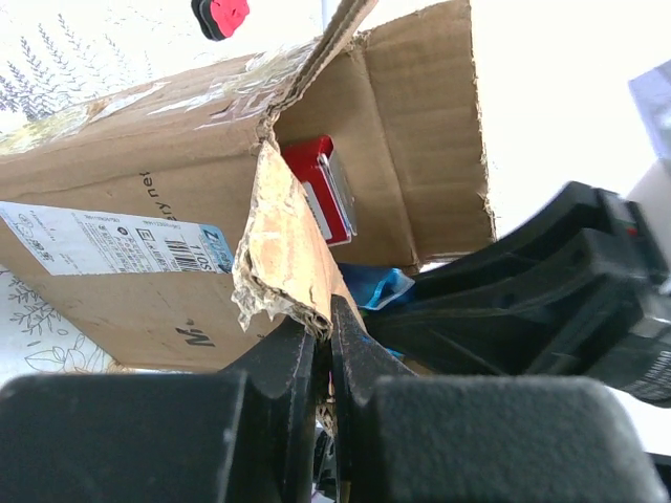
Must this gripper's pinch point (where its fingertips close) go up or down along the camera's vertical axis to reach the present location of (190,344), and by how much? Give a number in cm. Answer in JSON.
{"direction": "down", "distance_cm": 3.5}

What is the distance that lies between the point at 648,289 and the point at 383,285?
0.11 metres

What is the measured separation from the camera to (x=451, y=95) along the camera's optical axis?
0.20 metres

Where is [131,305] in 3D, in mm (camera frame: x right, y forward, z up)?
(-109, 228, -28)

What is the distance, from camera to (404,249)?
27.6 centimetres

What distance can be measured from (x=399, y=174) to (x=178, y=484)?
22.0 centimetres

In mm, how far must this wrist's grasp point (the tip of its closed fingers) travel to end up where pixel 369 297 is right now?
63

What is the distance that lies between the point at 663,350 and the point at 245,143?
0.16 metres

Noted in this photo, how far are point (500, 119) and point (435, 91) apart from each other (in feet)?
1.75

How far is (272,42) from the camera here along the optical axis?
0.55 meters

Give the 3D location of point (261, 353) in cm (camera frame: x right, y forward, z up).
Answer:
(-1.4, 9.0, -2.2)

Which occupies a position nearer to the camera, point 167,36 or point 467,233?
point 467,233

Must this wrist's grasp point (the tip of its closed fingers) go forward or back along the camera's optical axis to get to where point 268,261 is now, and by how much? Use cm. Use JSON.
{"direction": "back", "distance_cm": 4.6}

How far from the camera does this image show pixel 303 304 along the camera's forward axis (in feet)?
0.35

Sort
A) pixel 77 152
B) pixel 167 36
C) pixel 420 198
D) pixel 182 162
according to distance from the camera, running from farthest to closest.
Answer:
pixel 167 36 > pixel 420 198 > pixel 77 152 > pixel 182 162

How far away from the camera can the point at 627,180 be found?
59.1 cm

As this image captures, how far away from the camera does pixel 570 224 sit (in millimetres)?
174

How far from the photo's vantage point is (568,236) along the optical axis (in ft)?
0.58

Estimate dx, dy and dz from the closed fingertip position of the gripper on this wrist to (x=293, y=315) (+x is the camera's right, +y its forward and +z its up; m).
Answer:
(-0.008, -0.041, 0.002)

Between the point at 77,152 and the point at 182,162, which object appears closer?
the point at 182,162

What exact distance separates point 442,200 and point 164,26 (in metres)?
0.30

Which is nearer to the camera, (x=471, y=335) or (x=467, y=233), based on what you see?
(x=471, y=335)

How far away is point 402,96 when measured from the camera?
0.20m

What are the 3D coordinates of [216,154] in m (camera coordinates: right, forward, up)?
(-0.035, 0.130, 0.032)

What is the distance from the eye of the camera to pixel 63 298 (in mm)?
248

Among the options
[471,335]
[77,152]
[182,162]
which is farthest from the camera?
[471,335]

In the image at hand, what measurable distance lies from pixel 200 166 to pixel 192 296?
0.09m
